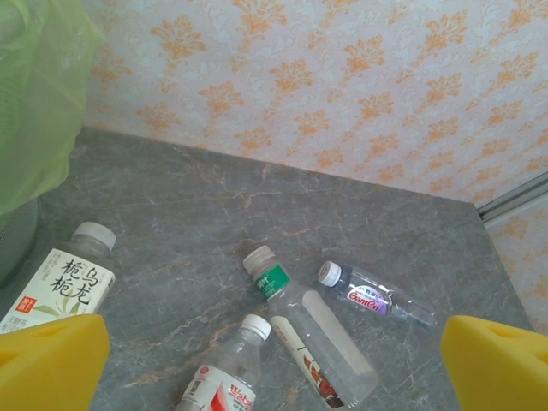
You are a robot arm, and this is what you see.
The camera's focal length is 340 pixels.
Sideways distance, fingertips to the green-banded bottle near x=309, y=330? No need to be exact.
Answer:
40 millimetres right
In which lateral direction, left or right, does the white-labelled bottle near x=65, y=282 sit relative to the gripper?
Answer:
left
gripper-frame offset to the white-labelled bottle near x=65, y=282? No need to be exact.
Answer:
190 millimetres left, then 122 millimetres down, then 171 millimetres forward
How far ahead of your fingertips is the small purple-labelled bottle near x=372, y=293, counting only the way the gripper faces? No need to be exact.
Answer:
289 millimetres
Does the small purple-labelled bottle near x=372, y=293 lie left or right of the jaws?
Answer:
right
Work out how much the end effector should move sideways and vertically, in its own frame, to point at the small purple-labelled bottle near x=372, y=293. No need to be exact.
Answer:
133 millimetres right, then 231 millimetres down
